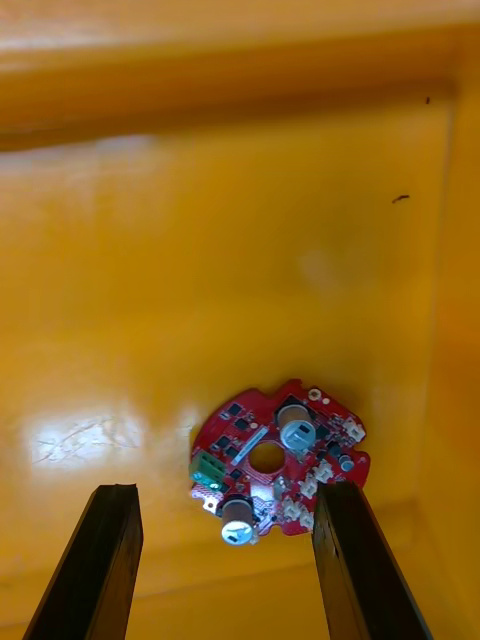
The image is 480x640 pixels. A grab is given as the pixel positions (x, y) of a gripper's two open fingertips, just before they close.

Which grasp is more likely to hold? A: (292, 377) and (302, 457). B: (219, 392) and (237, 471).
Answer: A

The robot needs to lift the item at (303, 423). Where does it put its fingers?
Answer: [[255, 435], [329, 404]]

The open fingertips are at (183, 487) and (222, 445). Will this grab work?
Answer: Yes

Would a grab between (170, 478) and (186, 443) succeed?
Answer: No

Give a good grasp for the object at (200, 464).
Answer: [[189, 491], [226, 447]]

